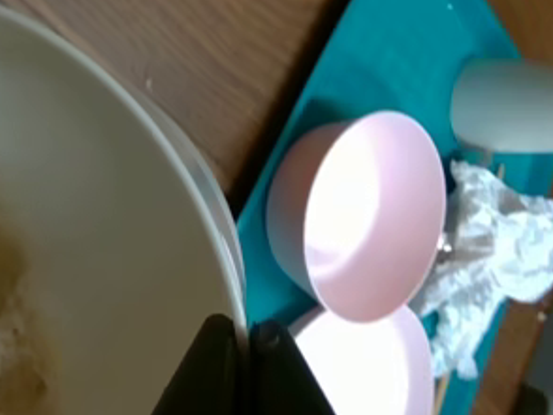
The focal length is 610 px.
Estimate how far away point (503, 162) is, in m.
0.506
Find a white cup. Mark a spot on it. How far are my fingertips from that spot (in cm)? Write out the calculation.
Where the fingertips would meet: at (238, 343), depth ≈ 9.5 cm
White cup: at (529, 107), depth ≈ 41.6 cm
Ahead = object depth - fingertip depth = 41.6 - 9.5 = 32.1 cm
Right of the fingertips ≈ 19.6 cm
Down from the fingertips ≈ -4.7 cm
Distance = √(ahead² + right² + down²) = √(32.1² + 19.6² + (-4.7)²) = 37.9 cm
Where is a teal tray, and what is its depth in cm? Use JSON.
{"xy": [420, 25], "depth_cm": 42.3}
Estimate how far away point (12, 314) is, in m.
0.135
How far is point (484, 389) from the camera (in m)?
0.532
